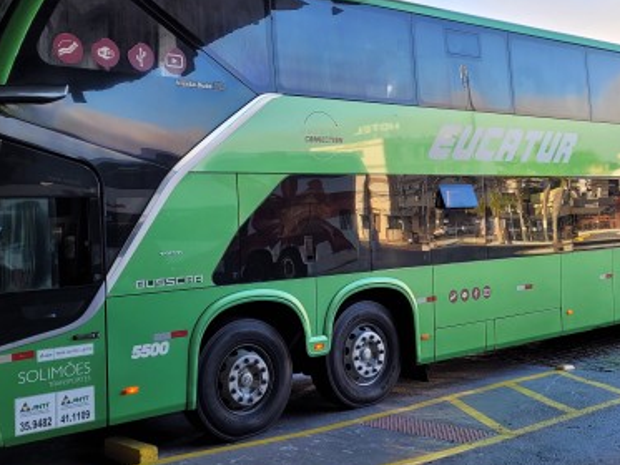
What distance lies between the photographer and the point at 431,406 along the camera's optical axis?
7517 millimetres

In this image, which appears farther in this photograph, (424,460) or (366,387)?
(366,387)

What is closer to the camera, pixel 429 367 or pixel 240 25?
pixel 240 25

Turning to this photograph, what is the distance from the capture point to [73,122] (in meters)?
5.43

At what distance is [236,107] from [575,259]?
5164 millimetres

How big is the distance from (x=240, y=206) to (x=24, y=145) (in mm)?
1847

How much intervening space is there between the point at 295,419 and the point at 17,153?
359cm

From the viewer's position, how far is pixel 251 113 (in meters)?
6.44

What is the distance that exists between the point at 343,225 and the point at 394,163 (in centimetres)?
91

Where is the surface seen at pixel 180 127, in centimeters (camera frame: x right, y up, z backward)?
(-103, 84, -601)

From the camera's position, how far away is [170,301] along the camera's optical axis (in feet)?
19.3

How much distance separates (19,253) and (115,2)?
6.71ft

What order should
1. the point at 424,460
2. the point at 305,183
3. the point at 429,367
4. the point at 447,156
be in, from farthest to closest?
the point at 429,367
the point at 447,156
the point at 305,183
the point at 424,460

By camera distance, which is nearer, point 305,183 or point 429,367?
point 305,183

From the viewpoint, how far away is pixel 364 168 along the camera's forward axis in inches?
286

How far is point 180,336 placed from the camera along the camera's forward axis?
5.94 metres

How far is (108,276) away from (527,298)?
5.15 metres

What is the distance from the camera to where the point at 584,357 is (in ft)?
32.6

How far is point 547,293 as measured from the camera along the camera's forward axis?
9.03 metres

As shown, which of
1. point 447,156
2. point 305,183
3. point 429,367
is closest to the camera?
point 305,183

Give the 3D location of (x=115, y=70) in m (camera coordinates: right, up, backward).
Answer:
(-1.47, 1.23, -5.71)

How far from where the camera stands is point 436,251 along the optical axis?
25.8 feet

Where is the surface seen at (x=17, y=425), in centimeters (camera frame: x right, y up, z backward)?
(-197, -131, -508)
